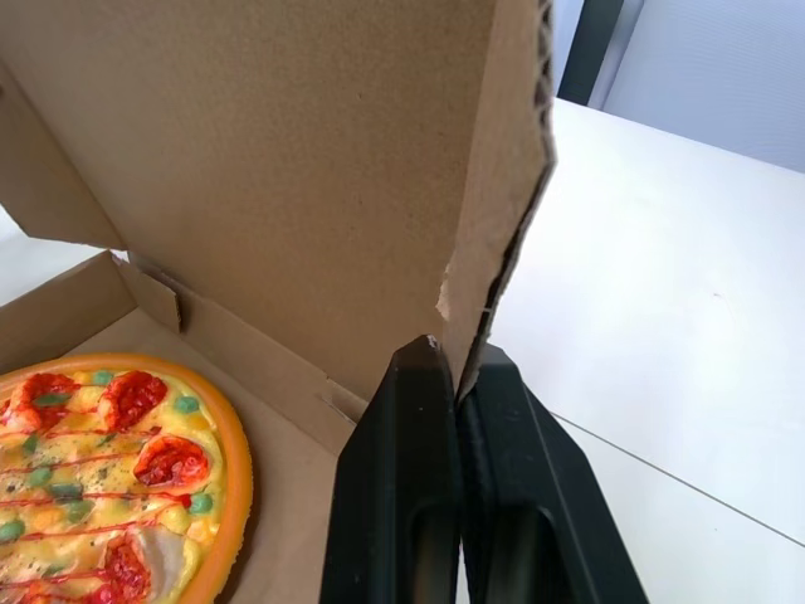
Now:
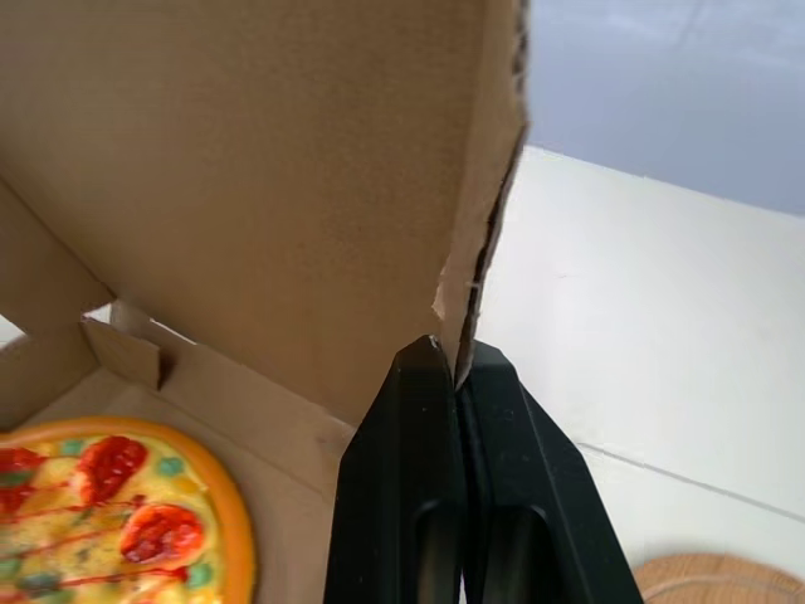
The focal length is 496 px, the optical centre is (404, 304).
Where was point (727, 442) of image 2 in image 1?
out of view
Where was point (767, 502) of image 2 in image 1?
out of view
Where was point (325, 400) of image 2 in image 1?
hidden
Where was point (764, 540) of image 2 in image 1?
out of view
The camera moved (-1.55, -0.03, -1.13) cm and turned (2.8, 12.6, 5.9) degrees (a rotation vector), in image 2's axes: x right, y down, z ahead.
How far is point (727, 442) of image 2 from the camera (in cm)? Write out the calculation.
Match in image 1: out of view, so can't triangulate
Estimated depth: about 30.8 cm
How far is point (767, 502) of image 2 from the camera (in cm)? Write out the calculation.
Match in image 1: out of view, so can't triangulate
Estimated depth: about 28.0 cm
